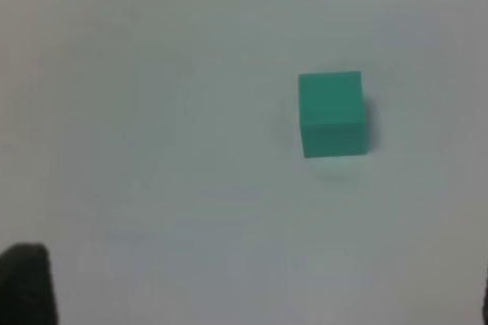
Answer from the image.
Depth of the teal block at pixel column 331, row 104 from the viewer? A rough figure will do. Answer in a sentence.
I'd estimate 0.39 m.
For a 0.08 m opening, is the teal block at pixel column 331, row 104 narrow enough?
yes
